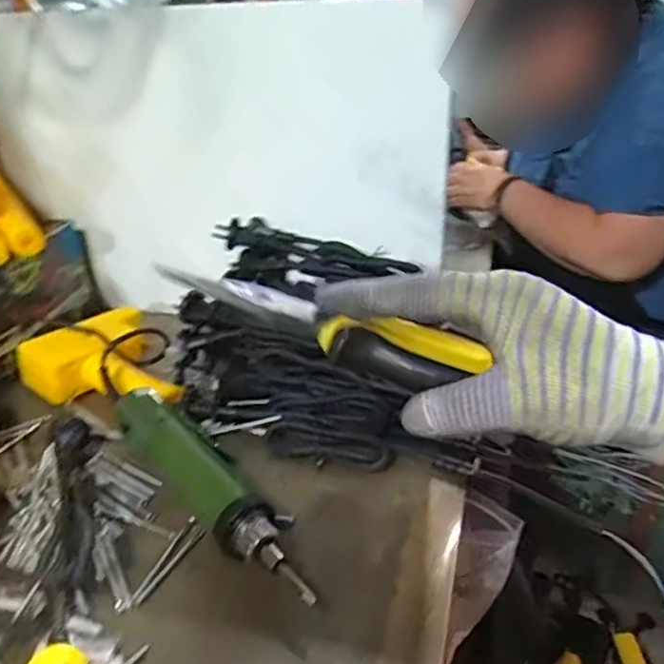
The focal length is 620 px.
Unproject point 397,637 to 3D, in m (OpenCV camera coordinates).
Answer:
(0.038, 0.176, 0.360)

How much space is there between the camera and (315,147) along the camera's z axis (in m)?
0.622

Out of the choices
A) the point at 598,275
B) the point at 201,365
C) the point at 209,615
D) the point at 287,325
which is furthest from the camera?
the point at 598,275

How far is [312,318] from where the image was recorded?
307mm

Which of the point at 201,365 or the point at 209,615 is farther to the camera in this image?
the point at 201,365

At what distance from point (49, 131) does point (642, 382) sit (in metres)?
0.635

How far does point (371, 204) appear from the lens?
24.61 inches

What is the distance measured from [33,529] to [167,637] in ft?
0.455

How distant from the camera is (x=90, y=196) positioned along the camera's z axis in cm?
68.5

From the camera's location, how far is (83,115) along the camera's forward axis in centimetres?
64.6

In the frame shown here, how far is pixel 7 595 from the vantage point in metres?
0.388

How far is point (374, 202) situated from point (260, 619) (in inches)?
15.86

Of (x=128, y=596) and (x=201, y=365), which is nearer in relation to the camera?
(x=128, y=596)

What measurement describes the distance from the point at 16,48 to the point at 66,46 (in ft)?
0.185

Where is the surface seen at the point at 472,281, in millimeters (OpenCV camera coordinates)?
(64, -23, 282)

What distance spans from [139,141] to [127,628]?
481 millimetres

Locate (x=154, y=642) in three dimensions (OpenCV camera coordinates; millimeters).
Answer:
(-102, 179, 358)

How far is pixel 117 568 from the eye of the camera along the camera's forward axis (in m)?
0.407

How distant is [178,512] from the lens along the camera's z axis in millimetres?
444

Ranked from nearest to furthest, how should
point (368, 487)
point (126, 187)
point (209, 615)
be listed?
point (209, 615)
point (368, 487)
point (126, 187)

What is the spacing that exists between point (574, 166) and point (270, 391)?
632 millimetres

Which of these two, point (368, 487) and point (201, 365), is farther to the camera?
point (201, 365)

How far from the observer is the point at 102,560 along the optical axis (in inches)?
16.19
